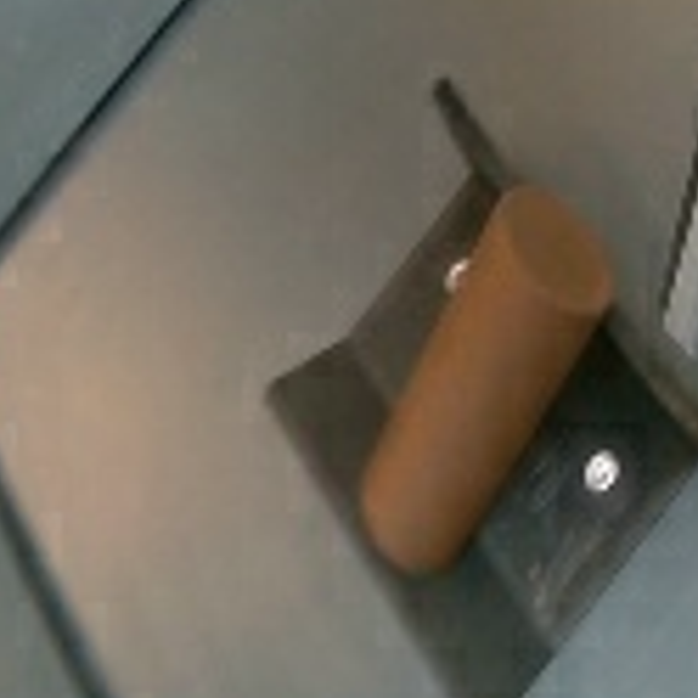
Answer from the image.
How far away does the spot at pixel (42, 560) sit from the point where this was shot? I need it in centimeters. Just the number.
39.4

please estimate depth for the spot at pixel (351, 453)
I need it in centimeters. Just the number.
32.6

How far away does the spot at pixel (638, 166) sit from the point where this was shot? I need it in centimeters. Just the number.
32.9

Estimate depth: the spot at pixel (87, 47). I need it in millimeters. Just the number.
397

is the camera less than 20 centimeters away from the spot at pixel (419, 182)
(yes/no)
No

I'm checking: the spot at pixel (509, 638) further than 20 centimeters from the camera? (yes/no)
Yes

